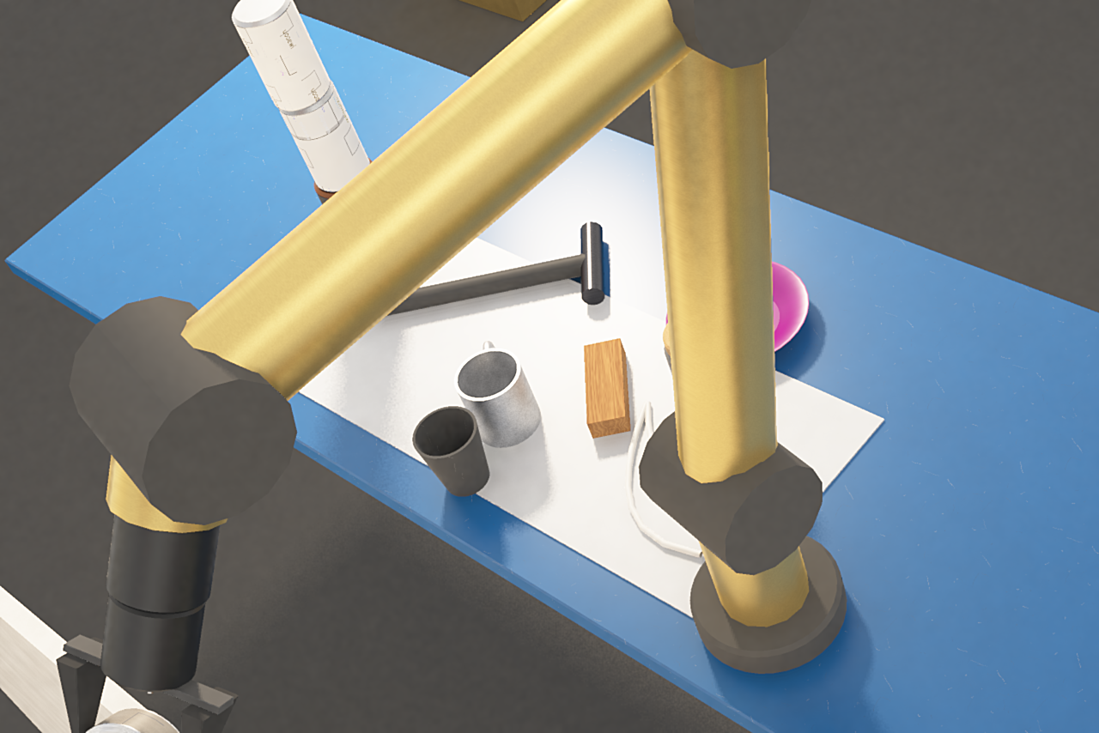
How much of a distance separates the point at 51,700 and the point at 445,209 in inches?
41.40

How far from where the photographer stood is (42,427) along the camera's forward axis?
133.70 inches

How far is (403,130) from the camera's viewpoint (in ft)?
7.479

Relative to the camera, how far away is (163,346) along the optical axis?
1112 millimetres

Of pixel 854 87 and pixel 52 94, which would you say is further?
pixel 52 94

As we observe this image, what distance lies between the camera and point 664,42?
1.144m

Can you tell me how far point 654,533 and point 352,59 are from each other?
3.279 ft

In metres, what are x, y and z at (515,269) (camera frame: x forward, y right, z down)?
(1.995, -0.039, -0.110)

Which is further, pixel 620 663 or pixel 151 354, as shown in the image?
pixel 620 663

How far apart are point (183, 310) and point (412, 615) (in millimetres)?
1725

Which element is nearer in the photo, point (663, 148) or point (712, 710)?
point (663, 148)

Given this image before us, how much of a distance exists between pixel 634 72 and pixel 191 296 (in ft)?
3.768

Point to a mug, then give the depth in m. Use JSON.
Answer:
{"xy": [502, 409], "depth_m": 1.808}

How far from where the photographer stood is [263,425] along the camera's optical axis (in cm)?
111.7

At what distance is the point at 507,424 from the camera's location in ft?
5.985

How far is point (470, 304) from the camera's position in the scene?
79.35 inches

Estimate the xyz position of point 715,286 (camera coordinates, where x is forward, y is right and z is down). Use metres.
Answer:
(1.300, 0.124, -0.060)

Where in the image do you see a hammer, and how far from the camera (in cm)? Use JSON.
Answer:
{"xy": [524, 277], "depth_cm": 198.9}

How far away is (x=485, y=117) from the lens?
1.126 meters
